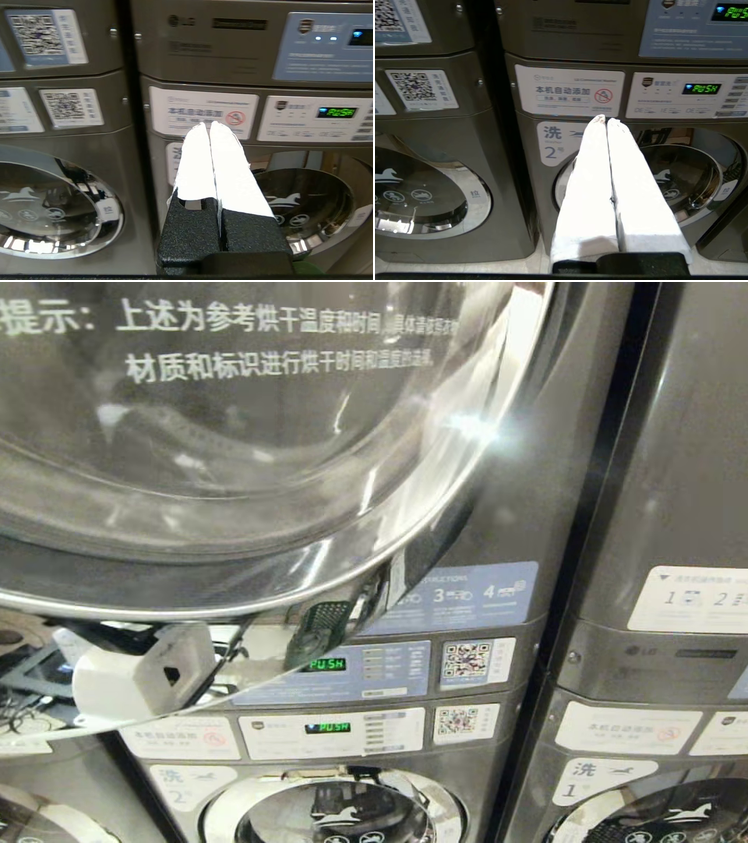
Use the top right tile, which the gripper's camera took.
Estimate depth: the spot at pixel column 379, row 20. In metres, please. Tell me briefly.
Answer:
Estimated at 0.401 m.
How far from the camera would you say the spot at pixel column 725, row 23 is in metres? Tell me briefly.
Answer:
0.361 m from the camera.
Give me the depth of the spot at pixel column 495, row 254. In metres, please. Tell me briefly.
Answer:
Somewhere near 1.097 m.
